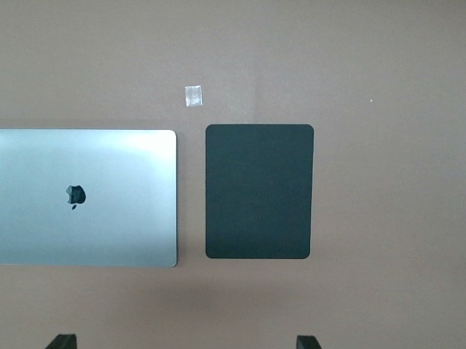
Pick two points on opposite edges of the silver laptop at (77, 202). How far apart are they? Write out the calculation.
Real size ≈ 21.0 cm
Opposite edges: (77, 129), (77, 264)
Size in the image = 264 − 129 = 135 px
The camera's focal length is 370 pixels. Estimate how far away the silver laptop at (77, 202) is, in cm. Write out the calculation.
Depth = focal length × real size / size in the image = 370 × 21.0 / 135 = 57.6 cm
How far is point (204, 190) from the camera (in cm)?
57.2
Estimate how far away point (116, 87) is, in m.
0.556
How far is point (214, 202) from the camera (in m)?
0.573
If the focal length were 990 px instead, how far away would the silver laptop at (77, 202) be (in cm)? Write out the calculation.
Depth = focal length × real size / size in the image = 990 × 21.0 / 135 = 154.0 cm
